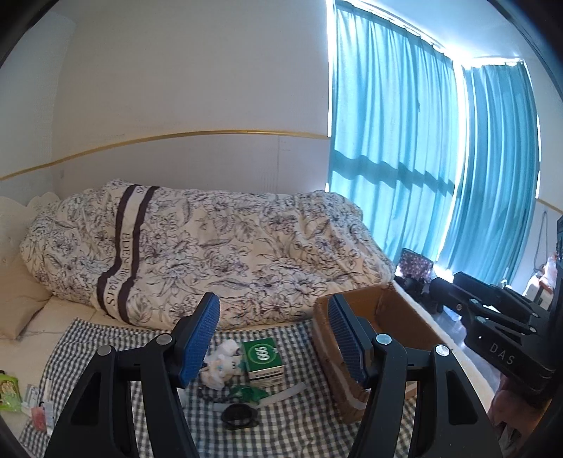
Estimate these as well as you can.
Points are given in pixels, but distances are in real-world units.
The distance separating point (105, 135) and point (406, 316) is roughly 68.7 in.
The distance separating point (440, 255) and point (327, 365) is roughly 89.4 in.
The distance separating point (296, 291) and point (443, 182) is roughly 75.5 in.
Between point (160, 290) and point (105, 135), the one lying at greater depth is point (105, 135).
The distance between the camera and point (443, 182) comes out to 60.1 in.
